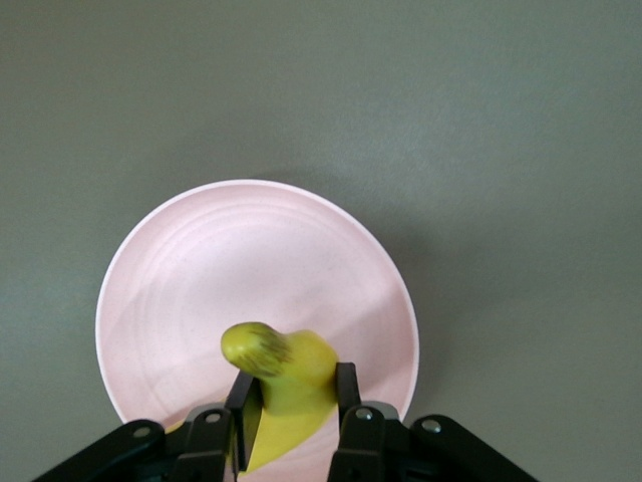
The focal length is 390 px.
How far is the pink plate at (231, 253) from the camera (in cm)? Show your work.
Actual size ≈ 19.2 cm
Edges: (98, 307), (407, 294)
Apparent size = √((407 - 98)² + (307 - 294)²) = 309 px
Depth = focal length · actual size / apparent size = 390 · 19.2 / 309 = 24.2 cm
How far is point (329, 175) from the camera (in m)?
0.244
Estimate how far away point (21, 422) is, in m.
0.286
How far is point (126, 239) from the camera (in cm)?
23.6
